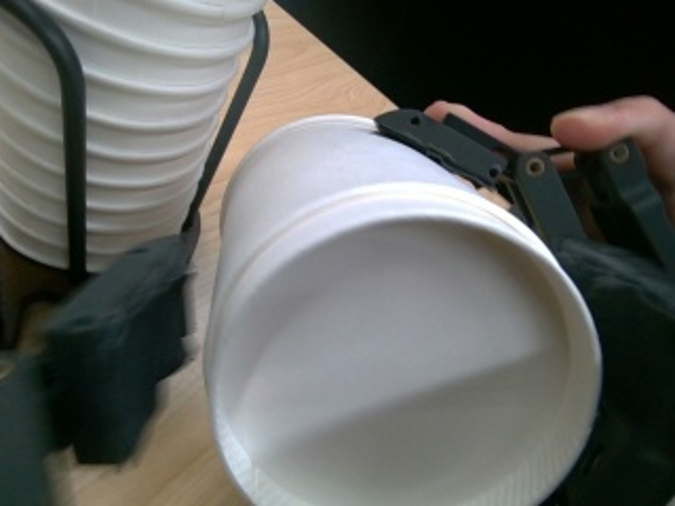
How far does the camera sit from the spot at pixel (155, 216)? Tell me briefly. I'd say 192 mm.
How far does the camera sit from the spot at pixel (247, 131)? Tell me briefly. I'd say 341 mm.
How far does the camera sit from the spot at pixel (85, 260)? Tell me briefly. I'd say 191 mm.
How far does the camera sit from the spot at pixel (83, 57)? Tell me briefly. I'd say 128 mm.
How far does the camera sit from the spot at pixel (416, 119)? Tell me briefly. I'd say 138 mm.
How far does the camera sit from the spot at pixel (161, 315)? Tell me briefly. I'd say 78 mm.
distance the spot at pixel (598, 323) and the spot at pixel (83, 57)
Tell me briefly. Somewhere around 145 mm.
In this picture, how far from the camera is the spot at pixel (598, 323)? Tell me briefly. The spot at pixel (598, 323) sits about 83 mm away.
